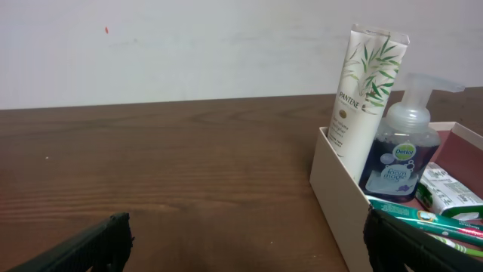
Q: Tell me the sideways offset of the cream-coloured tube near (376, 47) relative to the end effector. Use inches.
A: 4.8 in right
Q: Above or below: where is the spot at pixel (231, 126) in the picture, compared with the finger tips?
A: above
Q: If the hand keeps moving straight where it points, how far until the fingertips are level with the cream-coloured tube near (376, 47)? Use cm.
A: roughly 16.3 cm
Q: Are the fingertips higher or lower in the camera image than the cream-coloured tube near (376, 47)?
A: lower
